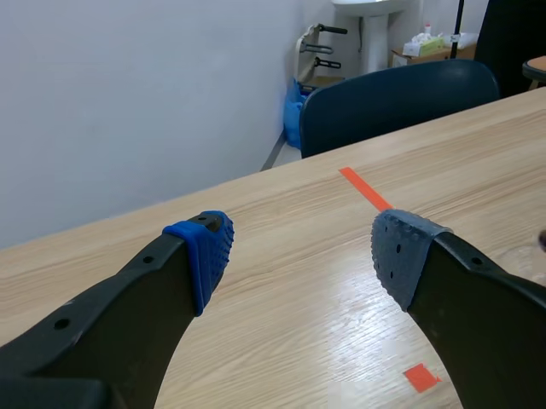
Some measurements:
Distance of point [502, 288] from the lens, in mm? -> 76 millimetres.
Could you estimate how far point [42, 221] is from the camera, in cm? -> 64.4 centimetres.
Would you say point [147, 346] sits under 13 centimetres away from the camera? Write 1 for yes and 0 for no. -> 1
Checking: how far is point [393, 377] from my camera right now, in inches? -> 11.4 inches.
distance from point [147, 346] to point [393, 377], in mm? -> 265 millimetres.
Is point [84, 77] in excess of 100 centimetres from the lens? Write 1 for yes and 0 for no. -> 0
